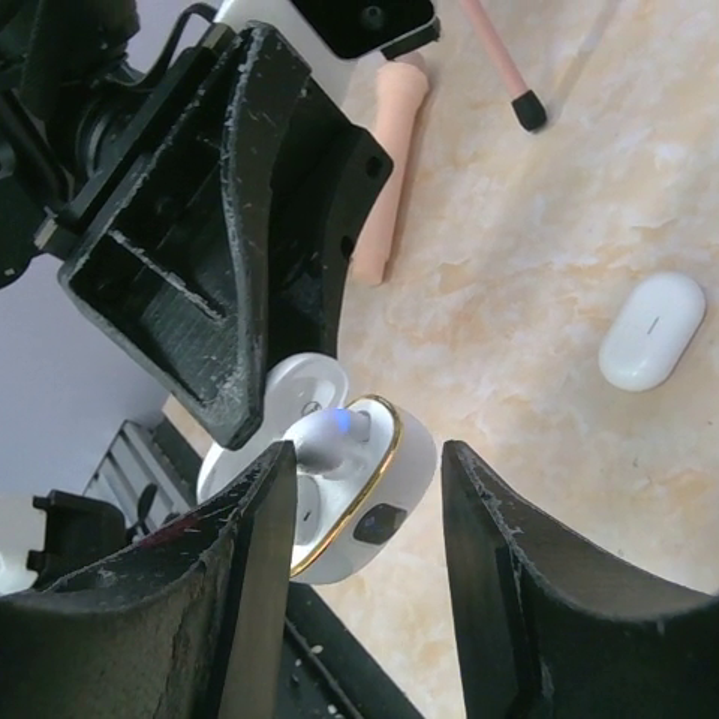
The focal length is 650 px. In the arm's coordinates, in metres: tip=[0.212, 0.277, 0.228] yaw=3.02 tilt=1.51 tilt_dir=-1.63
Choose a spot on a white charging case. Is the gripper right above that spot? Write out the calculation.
White charging case: at (357, 501)
Going straight down, the gripper lands at: (699, 626)
Gap right in the picture ≈ -0.013 m
Gap up in the picture ≈ -0.005 m (measured in the arm's xy plane; from this camera angle, the point appears above the landing spot)
Picture right, in the arm's axes = (cos(yaw), sin(yaw)) = (cos(3.02), sin(3.02)) = (-0.993, 0.121)
Picture up, in the arm's axes = (-sin(yaw), cos(yaw)) = (-0.121, -0.993)
Move = gap right × picture right + gap up × picture up = -0.013 × (-0.993, 0.121) + (-0.005) × (-0.121, -0.993) = (0.014, 0.003) m
New position = tip + move = (0.212, 0.277) + (0.014, 0.003) = (0.226, 0.280) m
Distance to move = √(0.014² + 0.003²) = 0.014 m
Lined up (within 0.02 m)? 0.014 < 0.02, so yes
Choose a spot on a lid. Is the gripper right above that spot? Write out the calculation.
Lid: at (309, 381)
Going straight down, the gripper lands at: (699, 626)
Gap right in the picture ≈ -0.016 m
Gap up in the picture ≈ 0.024 m
Picture right, in the arm's axes = (cos(yaw), sin(yaw)) = (cos(3.02), sin(3.02)) = (-0.993, 0.121)
Picture up, in the arm's axes = (-sin(yaw), cos(yaw)) = (-0.121, -0.993)
Move = gap right × picture right + gap up × picture up = -0.016 × (-0.993, 0.121) + 0.024 × (-0.121, -0.993) = (0.013, -0.026) m
New position = tip + move = (0.212, 0.277) + (0.013, -0.026) = (0.225, 0.251) m
Distance to move = √(0.013² + (-0.026)²) = 0.029 m
Lined up (within 0.02 m)? 0.029 ≥ 0.02, so no
